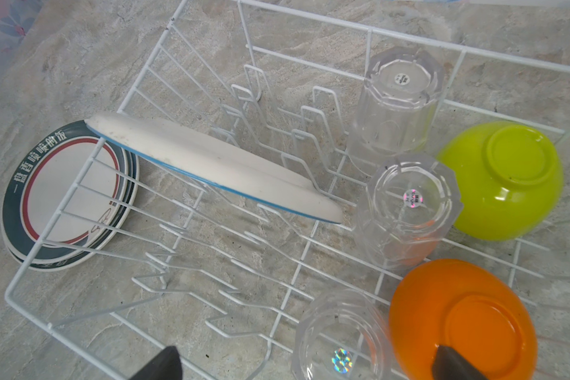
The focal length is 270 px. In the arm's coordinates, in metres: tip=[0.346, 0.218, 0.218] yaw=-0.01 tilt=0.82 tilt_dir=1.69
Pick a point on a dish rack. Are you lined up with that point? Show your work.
Dish rack: at (207, 277)
Spot straight below the gripper: (324, 337)
Error right in the picture ≈ -0.147 m
Error up in the picture ≈ 0.053 m
Picture right, in the arm's axes = (cos(yaw), sin(yaw)) = (cos(-0.01), sin(-0.01)) = (1.000, -0.010)
Picture up, in the arm's axes = (-sin(yaw), cos(yaw)) = (0.010, 1.000)
Move = error right · picture right + error up · picture up = -0.147 · (1.000, -0.010) + 0.053 · (0.010, 1.000) = (-0.146, 0.054) m
Goal = tip + move = (0.346, 0.218) + (-0.146, 0.054) = (0.200, 0.272) m
Distance to move = √((-0.146)² + 0.054²) = 0.156 m
Lined up (within 0.02 m)? 0.156 ≥ 0.02, so no
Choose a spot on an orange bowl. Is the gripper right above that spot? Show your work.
Orange bowl: at (453, 305)
Spot straight below the gripper: (324, 337)
Error right in the picture ≈ 0.096 m
Error up in the picture ≈ 0.017 m
Picture right, in the arm's axes = (cos(yaw), sin(yaw)) = (cos(-0.01), sin(-0.01)) = (1.000, -0.010)
Picture up, in the arm's axes = (-sin(yaw), cos(yaw)) = (0.010, 1.000)
Move = error right · picture right + error up · picture up = 0.096 · (1.000, -0.010) + 0.017 · (0.010, 1.000) = (0.096, 0.016) m
Goal = tip + move = (0.346, 0.218) + (0.096, 0.016) = (0.442, 0.234) m
Distance to move = √(0.096² + 0.016²) = 0.097 m
Lined up (within 0.02 m)? 0.097 ≥ 0.02, so no
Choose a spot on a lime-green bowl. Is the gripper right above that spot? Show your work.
Lime-green bowl: at (501, 158)
Spot straight below the gripper: (324, 337)
Error right in the picture ≈ 0.151 m
Error up in the picture ≈ 0.127 m
Picture right, in the arm's axes = (cos(yaw), sin(yaw)) = (cos(-0.01), sin(-0.01)) = (1.000, -0.010)
Picture up, in the arm's axes = (-sin(yaw), cos(yaw)) = (0.010, 1.000)
Move = error right · picture right + error up · picture up = 0.151 · (1.000, -0.010) + 0.127 · (0.010, 1.000) = (0.152, 0.125) m
Goal = tip + move = (0.346, 0.218) + (0.152, 0.125) = (0.498, 0.343) m
Distance to move = √(0.152² + 0.125²) = 0.197 m
Lined up (within 0.02 m)? 0.197 ≥ 0.02, so no
